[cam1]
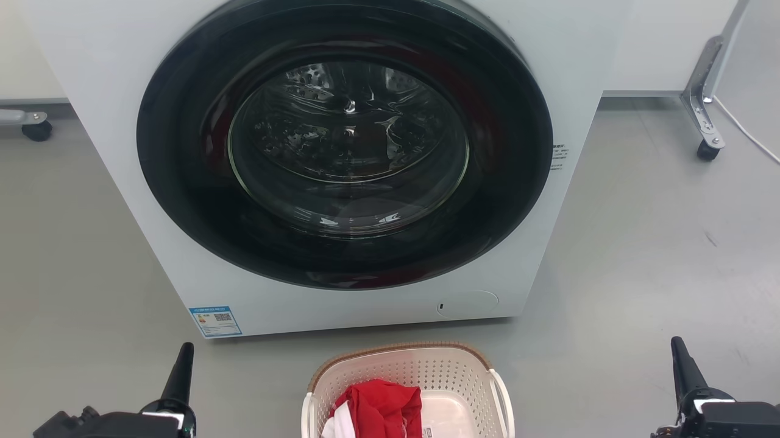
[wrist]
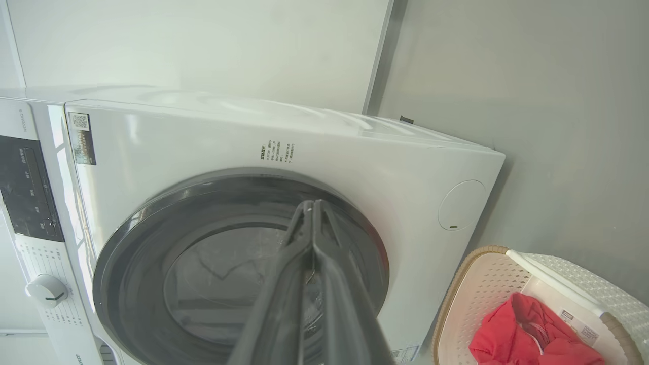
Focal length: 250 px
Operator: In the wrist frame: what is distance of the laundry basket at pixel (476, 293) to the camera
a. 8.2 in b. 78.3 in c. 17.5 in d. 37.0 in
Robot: c.
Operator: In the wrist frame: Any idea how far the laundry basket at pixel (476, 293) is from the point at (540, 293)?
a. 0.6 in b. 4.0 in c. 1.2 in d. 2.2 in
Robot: b.
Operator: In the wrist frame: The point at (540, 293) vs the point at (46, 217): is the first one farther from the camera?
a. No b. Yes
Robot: b.
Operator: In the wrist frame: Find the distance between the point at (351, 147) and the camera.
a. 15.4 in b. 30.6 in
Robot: a.
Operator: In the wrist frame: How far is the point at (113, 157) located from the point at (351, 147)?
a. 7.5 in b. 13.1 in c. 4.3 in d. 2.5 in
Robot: b.
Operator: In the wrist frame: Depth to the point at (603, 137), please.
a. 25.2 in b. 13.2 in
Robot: b.
